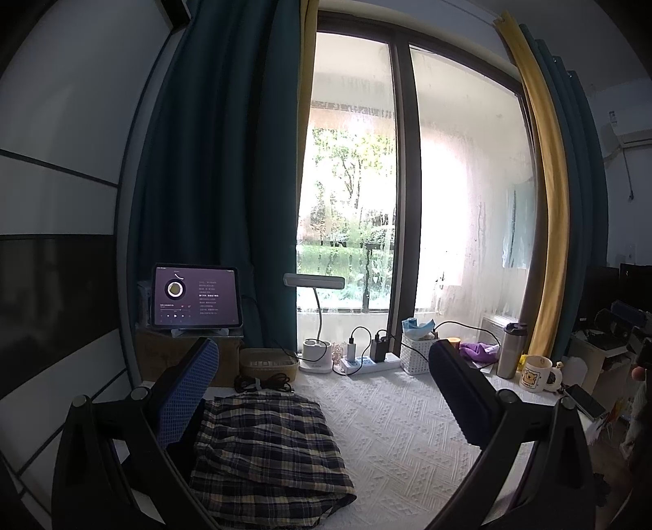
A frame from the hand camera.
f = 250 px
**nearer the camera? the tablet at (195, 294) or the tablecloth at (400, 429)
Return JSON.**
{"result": "tablecloth"}

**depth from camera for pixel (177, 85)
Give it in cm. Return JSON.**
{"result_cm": 47.7}

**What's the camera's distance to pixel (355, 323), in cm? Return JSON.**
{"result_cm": 82.5}

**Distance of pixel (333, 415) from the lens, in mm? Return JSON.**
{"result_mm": 492}

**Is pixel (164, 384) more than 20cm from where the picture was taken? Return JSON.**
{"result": false}

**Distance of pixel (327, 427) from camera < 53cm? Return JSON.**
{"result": true}

